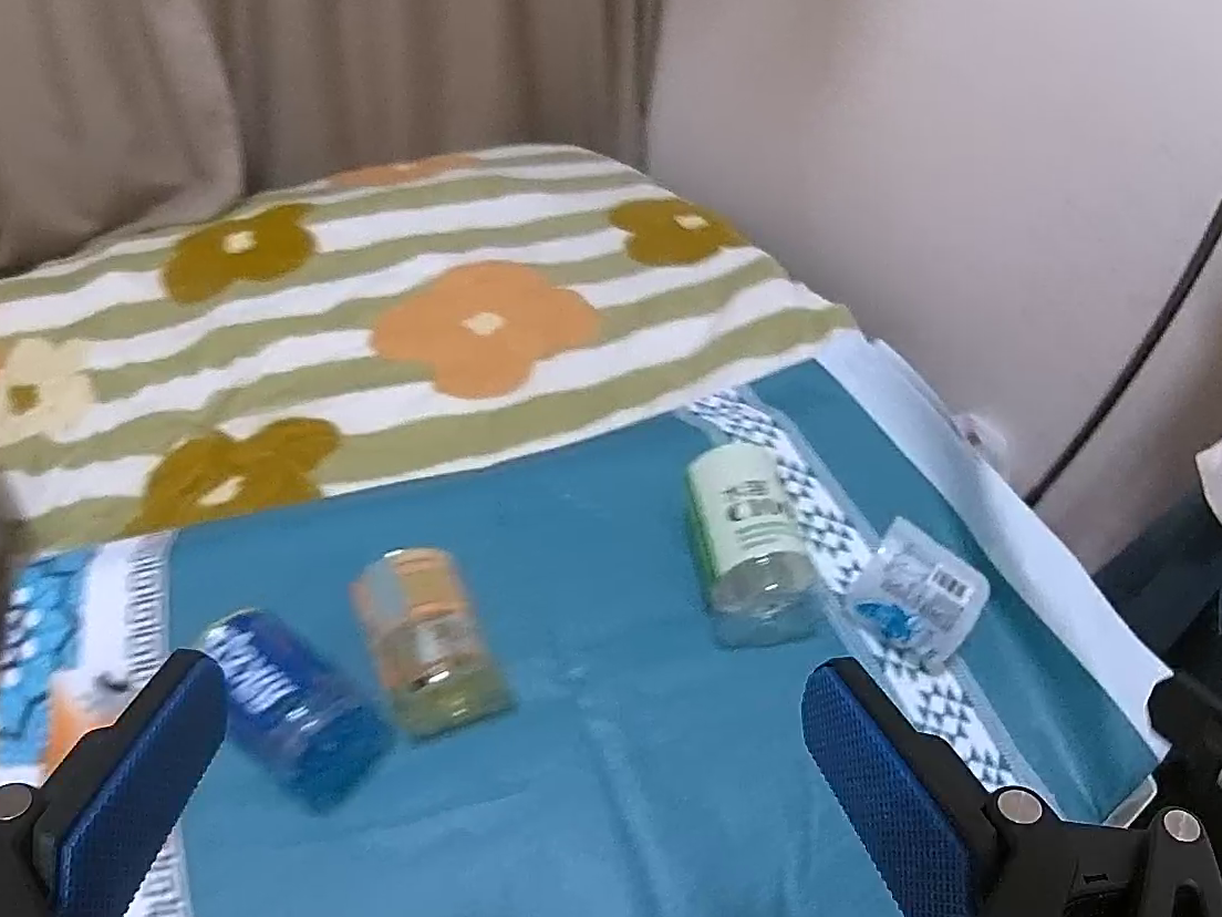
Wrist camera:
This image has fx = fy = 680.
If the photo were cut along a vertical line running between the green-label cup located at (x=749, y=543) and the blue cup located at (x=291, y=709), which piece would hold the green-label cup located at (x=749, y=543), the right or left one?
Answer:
right
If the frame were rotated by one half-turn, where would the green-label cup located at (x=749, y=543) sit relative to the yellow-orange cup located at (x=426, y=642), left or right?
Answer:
left
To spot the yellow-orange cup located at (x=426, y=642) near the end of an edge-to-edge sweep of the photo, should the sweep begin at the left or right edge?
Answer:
right
